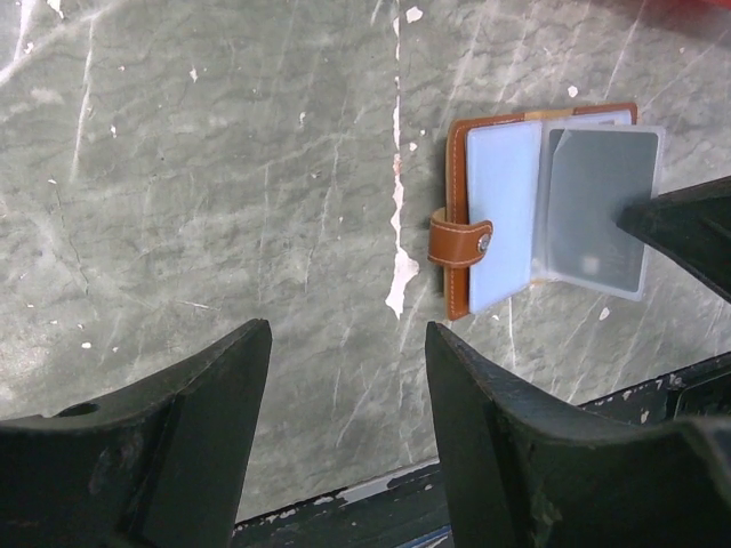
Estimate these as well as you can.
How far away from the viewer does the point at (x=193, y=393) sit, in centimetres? Its depth is about 9.0 centimetres.
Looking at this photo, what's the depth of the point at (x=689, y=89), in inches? 11.9 inches, roughly.
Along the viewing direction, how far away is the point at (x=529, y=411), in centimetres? It's 7.8 centimetres away.
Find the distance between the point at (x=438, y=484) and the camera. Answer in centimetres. I'd say 29.7 centimetres.
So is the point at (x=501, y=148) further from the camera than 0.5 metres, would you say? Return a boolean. false
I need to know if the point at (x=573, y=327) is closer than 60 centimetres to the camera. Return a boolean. true
